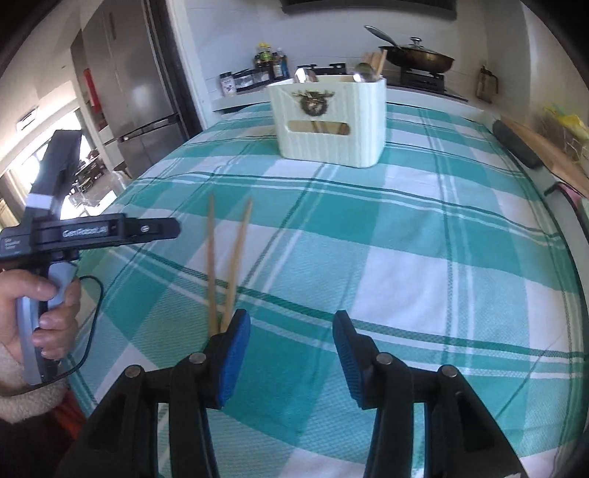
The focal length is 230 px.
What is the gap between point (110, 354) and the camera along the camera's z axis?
0.471ft

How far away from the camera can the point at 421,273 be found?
17.1 centimetres

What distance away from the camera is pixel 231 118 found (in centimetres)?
66.0

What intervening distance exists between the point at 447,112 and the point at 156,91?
3.903 ft

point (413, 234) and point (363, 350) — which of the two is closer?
point (363, 350)

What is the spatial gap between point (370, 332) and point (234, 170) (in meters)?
0.314

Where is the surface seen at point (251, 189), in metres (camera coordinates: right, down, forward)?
(-0.058, -0.068, 0.301)

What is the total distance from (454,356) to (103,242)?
25.2 cm

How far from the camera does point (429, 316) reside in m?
0.144

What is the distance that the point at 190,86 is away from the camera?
698 millimetres

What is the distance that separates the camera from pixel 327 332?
150 mm

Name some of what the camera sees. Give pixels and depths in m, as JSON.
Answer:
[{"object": "holder", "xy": [331, 121], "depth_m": 0.270}]

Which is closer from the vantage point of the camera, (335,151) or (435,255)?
(435,255)

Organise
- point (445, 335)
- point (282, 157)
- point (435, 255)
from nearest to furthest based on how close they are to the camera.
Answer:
point (445, 335) < point (435, 255) < point (282, 157)

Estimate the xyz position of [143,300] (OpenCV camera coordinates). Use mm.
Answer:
(-157, 61, 190)

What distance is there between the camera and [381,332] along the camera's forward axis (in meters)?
0.143

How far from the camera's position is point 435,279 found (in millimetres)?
165

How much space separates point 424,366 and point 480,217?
198mm
